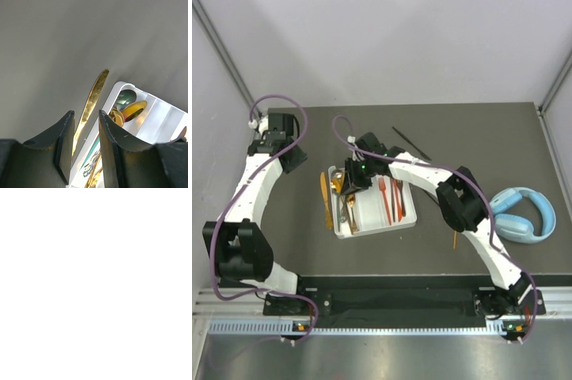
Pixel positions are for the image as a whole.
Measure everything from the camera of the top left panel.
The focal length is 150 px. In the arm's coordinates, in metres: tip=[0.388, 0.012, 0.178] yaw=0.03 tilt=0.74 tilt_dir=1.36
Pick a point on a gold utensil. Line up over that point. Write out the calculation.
Gold utensil: pixel (93, 100)
Going straight down, the gripper lands at: (69, 91)
Gap right in the image ≈ 0.047 m
Gap up in the image ≈ -0.019 m
Image right, in the arm's axes = (cos(yaw), sin(yaw)) = (cos(0.03), sin(0.03)) = (1.000, 0.030)
Image up, in the arm's axes = (-sin(yaw), cos(yaw)) = (-0.030, 1.000)
Move = gap right * image right + gap up * image up = 0.047 * (1.000, 0.030) + (-0.019) * (-0.030, 1.000) = (0.048, -0.018) m
Goal = tip + move = (0.388, 0.012) + (0.048, -0.018) = (0.436, -0.006) m
Length of the move = sqrt(0.048^2 + (-0.018)^2) = 0.051 m
Lined up to begin with (within 0.02 m)? 0.051 >= 0.02, so no
